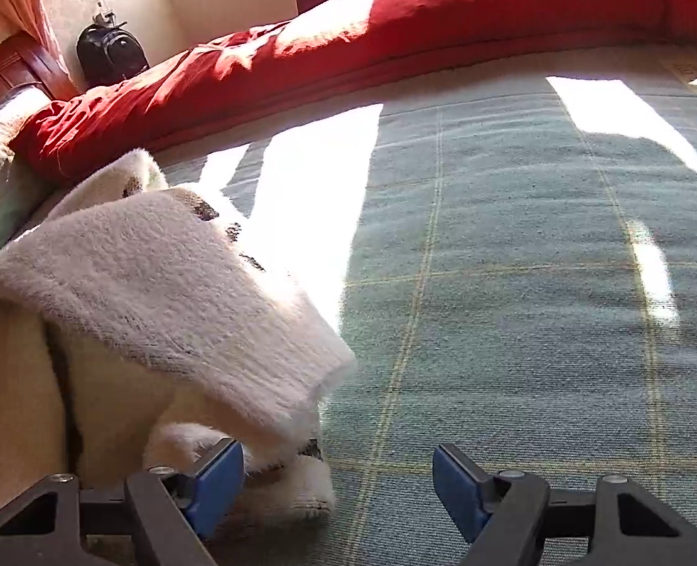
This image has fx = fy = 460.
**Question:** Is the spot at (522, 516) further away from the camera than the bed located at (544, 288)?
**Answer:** No.

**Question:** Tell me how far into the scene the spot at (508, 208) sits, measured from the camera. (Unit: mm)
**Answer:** 382mm.

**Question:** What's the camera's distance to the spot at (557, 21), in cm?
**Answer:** 64cm.

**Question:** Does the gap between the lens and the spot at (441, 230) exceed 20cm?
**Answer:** Yes.

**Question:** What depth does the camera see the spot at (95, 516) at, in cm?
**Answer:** 7cm.

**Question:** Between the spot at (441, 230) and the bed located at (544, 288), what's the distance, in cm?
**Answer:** 11cm.

